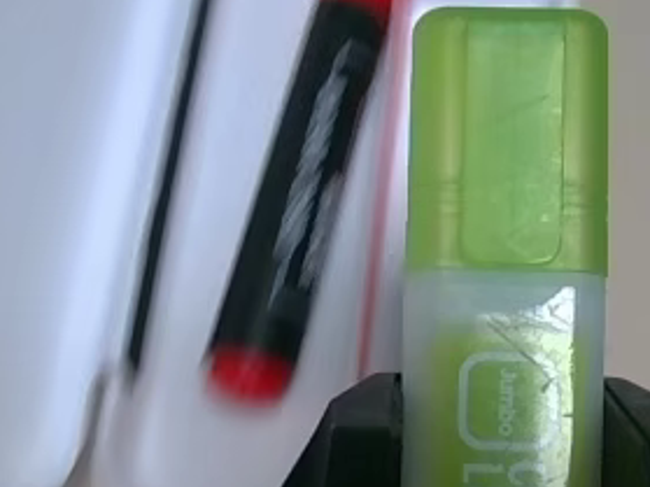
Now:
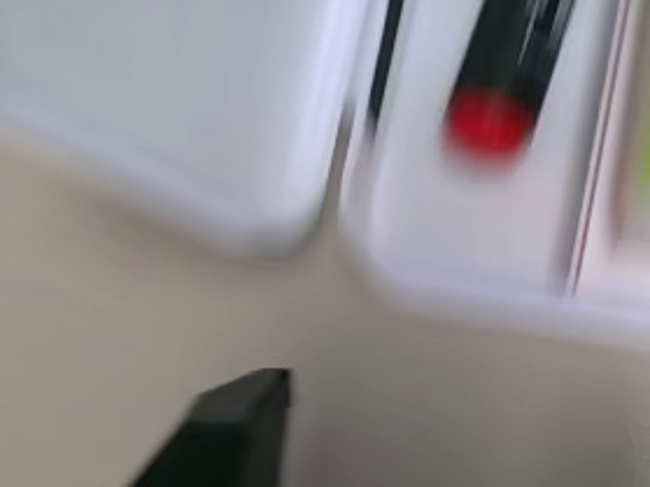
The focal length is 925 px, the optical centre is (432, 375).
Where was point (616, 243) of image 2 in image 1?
hidden
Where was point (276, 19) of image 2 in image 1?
[23, 282]
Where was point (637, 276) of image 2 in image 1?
out of view
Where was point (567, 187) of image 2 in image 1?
hidden
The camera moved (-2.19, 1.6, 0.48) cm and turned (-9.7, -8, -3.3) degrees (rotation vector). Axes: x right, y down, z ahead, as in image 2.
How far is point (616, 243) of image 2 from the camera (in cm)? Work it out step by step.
Same point in image 1: hidden, so can't triangulate
Depth by eye ≈ 17.9 cm
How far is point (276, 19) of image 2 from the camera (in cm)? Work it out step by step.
Same point in image 1: (23, 282)
Lens distortion: small
With the camera's turn undone = (23, 282) rotated by (9.7, 8, 3.3) degrees = (169, 109)
Shift in x = 169 − 276 = -107 px
Pixels from centre = 169 − 432 = -263 px
Depth = (focal length × move right − pixels from centre × move ahead) ÷ shift = (925 × (-2.19) − (-263) × 0.48) ÷ (-107) = (-2025.75 − (-126.24)) ÷ (-107) = -1899.51 ÷ (-107) = 17.8 cm
